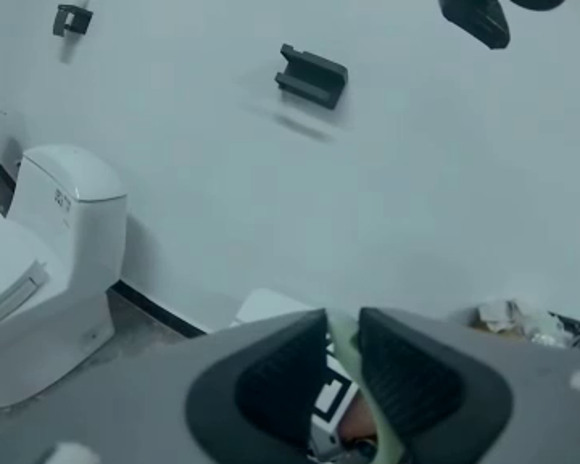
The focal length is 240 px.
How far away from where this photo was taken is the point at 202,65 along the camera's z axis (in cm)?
64.3

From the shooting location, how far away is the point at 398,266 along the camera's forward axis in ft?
2.271

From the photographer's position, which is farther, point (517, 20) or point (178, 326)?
point (178, 326)

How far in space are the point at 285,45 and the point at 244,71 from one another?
0.178 metres

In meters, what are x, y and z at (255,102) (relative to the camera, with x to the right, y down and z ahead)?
(-0.111, -0.368, 0.641)

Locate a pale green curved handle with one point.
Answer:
[381, 448]

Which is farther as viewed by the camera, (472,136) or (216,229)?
(216,229)

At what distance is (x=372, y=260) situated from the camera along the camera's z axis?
2.318ft

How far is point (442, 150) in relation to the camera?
545 mm

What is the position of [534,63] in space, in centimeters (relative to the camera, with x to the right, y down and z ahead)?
(68.8, -46.9, 36.8)

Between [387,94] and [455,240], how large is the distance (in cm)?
47.5

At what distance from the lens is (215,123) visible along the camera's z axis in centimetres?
69.4

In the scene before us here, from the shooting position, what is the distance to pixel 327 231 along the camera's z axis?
0.712m

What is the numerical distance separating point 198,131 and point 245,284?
527 mm

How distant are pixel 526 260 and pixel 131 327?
1.523 m

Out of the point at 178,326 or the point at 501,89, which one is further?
the point at 178,326

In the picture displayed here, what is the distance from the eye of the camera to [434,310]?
0.713 meters

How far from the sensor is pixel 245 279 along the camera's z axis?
2.787ft
